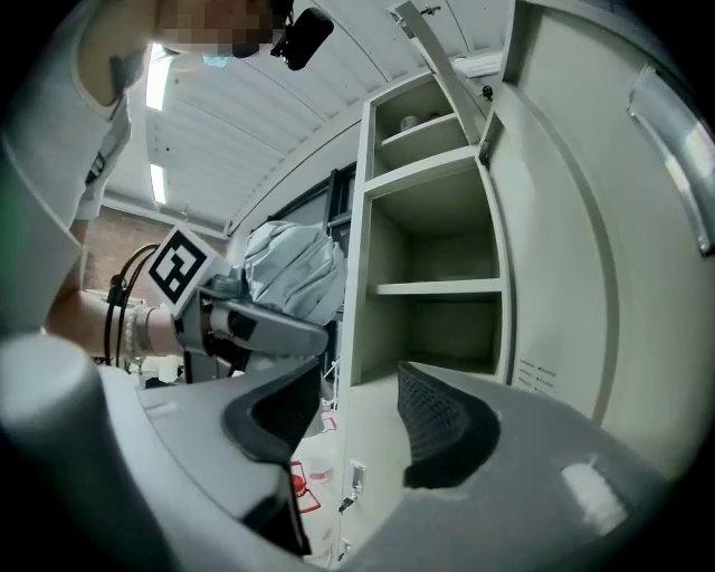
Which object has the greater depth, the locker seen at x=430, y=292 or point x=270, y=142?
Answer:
Point x=270, y=142, I'd say.
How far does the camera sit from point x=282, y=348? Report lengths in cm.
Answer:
Its depth is about 11.6 centimetres.
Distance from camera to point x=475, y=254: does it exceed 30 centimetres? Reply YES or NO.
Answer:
YES
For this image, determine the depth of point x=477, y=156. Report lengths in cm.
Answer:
20.5 centimetres.
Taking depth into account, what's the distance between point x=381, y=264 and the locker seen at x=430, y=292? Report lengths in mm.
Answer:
About 178 millimetres, straight-line.
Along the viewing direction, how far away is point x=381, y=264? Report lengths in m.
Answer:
0.444 metres, roughly.
